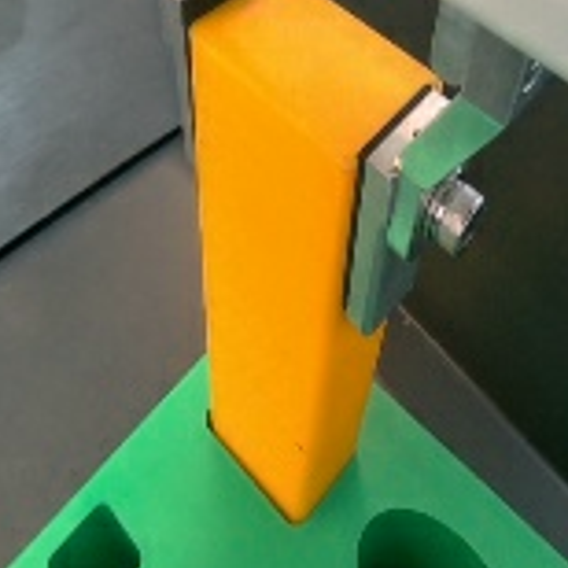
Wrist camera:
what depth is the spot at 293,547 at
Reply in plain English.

I'd say 0.195 metres.

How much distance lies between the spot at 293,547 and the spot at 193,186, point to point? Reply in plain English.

Roughly 0.220 metres.

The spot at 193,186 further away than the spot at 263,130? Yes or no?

Yes.

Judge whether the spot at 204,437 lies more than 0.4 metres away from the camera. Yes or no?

No.

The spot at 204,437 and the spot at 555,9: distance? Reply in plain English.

About 0.175 metres, straight-line.

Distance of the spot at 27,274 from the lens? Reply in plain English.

It's 0.343 metres away.

